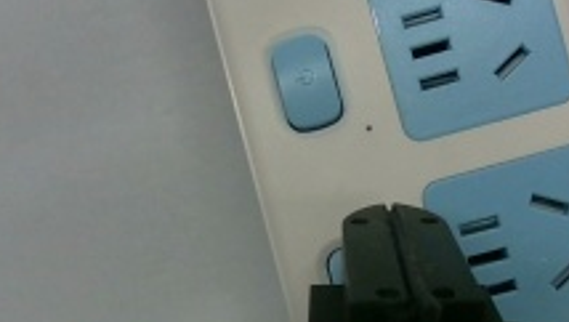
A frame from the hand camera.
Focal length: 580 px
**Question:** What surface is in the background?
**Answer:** A plain grey surface

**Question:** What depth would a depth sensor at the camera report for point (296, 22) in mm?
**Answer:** 117mm

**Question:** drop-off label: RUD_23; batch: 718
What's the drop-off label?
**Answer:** The drop-off label is RUD_23.

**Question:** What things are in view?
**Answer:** A white power strip with blue switches and sockets is in view, along with the black gripper.

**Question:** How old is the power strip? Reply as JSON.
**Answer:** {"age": null, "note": "can't tell from the photo"}

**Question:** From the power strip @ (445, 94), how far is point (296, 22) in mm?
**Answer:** 33mm

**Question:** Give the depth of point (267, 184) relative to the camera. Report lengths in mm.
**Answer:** 116mm

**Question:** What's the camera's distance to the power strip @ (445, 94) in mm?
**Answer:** 111mm

